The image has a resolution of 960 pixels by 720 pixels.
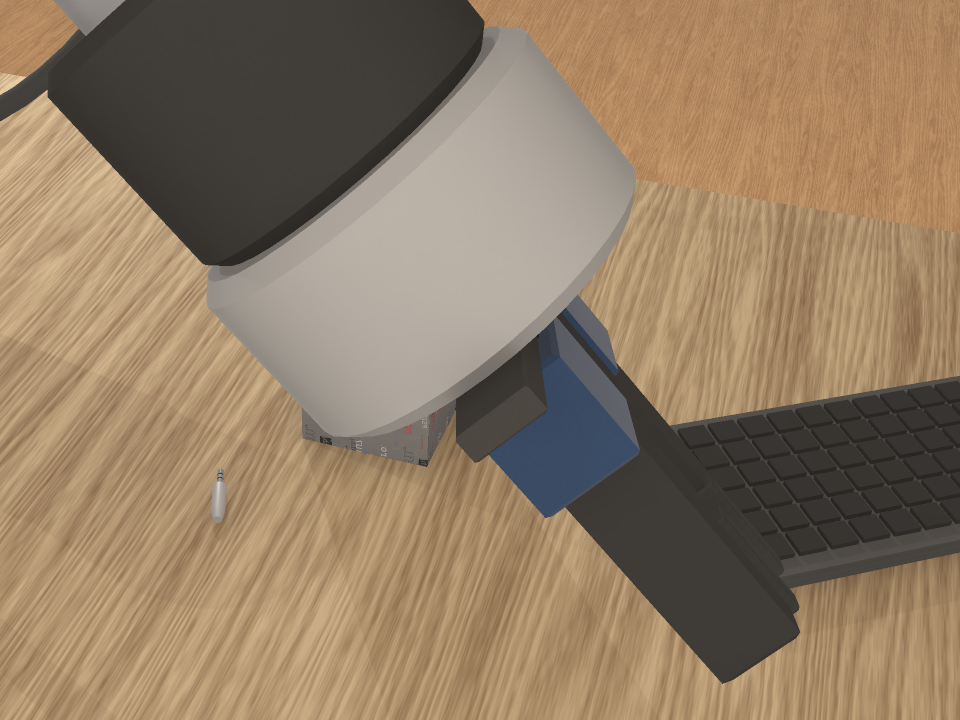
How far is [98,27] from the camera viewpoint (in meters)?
0.245

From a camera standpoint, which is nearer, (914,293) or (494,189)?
(494,189)

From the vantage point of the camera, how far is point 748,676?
2.368 feet

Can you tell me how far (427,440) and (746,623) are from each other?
0.531m

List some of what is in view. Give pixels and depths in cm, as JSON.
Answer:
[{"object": "plug", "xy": [218, 497], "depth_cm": 79.6}]

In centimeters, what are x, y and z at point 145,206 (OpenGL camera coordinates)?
(-23.7, 10.9, -105.4)

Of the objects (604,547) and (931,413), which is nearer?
(604,547)

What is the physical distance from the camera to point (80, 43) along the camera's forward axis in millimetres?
248

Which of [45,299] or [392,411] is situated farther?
[45,299]

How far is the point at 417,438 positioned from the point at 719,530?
1.755 feet

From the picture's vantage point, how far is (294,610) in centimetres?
74.2

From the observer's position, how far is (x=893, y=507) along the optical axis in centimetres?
80.5

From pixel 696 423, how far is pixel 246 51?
0.645 m

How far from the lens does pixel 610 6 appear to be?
3.497 metres

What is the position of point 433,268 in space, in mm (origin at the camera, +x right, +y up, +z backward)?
(-8, 15, -251)

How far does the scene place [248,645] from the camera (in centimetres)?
72.1

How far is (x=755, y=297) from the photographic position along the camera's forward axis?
99.9 cm

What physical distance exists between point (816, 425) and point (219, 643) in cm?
36.5
